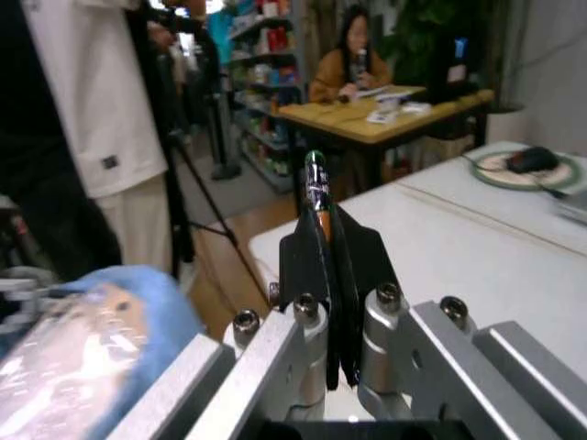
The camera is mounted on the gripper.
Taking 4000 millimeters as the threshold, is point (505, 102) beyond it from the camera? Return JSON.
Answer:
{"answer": false}
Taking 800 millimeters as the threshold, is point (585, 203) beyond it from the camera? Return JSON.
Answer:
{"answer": false}
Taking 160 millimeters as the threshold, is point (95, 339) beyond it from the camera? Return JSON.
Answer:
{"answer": true}
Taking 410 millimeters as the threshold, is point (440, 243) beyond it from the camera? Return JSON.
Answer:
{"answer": true}
